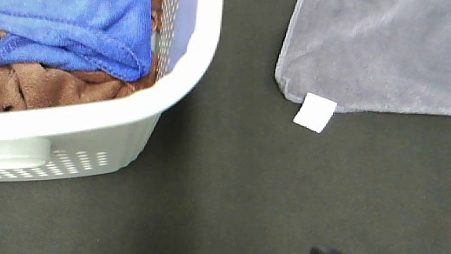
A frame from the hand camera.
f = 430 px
Which is nearer in depth, the white tag or the blue cloth at pixel column 89, row 25? Tell me briefly.
It looks like the blue cloth is nearer.
gripper aperture needed for the white tag? Tell me briefly.
Something like 1.1 inches.
distance from the blue cloth at pixel column 89, row 25 to the white tag at pixel column 316, row 110? Tell me briefly.
I'd say 8.0 inches.
